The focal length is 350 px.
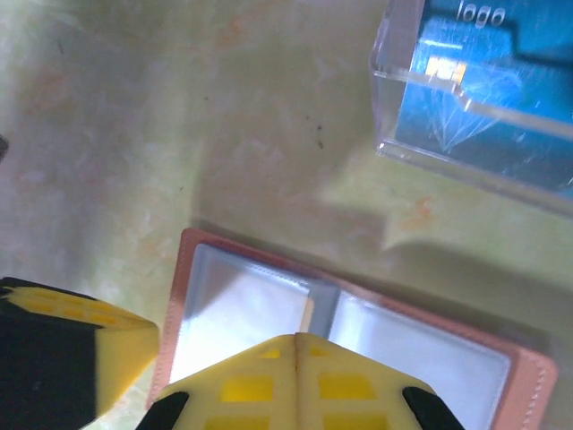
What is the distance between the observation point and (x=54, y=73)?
0.226 m

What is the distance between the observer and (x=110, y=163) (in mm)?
205

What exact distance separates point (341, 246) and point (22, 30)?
0.266 m

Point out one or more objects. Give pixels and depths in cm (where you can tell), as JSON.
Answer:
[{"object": "blue credit card", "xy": [484, 63], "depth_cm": 9.6}, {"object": "clear tray", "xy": [404, 133]}]

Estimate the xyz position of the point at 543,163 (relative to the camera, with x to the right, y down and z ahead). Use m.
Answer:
(0.077, -0.016, 0.104)

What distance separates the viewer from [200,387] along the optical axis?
6.5 centimetres

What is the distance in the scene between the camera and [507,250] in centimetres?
12.2

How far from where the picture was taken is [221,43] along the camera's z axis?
17.0 centimetres

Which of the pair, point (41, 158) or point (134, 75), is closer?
point (134, 75)

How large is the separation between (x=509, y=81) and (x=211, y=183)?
129 mm

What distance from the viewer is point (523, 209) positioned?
0.392 ft

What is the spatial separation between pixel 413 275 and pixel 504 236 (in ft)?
0.114

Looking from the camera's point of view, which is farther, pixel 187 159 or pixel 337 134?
pixel 187 159

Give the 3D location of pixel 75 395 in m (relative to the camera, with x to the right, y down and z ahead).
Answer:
(-0.079, 0.067, 0.128)

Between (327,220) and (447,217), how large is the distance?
4.7 cm

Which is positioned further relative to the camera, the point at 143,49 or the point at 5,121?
the point at 5,121

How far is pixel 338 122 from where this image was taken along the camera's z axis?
0.146 m

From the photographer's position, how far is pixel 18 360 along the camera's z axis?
0.118 m
